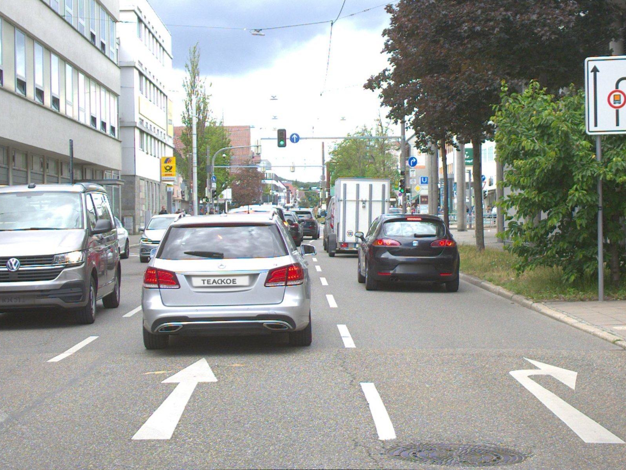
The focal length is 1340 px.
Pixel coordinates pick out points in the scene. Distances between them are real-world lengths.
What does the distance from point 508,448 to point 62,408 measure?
3.58m

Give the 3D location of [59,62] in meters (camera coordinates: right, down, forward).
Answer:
(-9.82, -6.61, 51.81)

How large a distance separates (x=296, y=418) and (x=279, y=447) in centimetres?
116

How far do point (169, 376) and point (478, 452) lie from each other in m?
4.57

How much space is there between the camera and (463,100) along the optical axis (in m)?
35.9

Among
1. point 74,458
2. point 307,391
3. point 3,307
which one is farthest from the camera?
point 3,307

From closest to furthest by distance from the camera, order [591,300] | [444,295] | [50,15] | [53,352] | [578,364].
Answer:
[578,364] < [53,352] < [591,300] < [444,295] < [50,15]

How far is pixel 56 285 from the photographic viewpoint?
1799 centimetres

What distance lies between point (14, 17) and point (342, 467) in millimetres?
38487

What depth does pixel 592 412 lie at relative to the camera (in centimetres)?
1018

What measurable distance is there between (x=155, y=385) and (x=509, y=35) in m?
16.9

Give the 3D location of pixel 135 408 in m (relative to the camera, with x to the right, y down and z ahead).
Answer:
(-1.35, 1.31, 10.23)

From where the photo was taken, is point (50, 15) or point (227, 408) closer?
point (227, 408)

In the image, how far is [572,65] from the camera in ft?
90.8

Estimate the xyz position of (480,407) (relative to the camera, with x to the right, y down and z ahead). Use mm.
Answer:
(1284, 1316, 10306)

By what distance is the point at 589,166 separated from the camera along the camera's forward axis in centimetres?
2041

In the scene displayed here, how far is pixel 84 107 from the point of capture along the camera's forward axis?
2284 inches

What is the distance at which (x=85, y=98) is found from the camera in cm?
5798

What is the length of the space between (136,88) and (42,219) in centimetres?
5996

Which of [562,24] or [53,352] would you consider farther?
[562,24]

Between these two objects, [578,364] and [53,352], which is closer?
[578,364]

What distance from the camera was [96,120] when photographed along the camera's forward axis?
61.2 metres

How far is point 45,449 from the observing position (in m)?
8.48
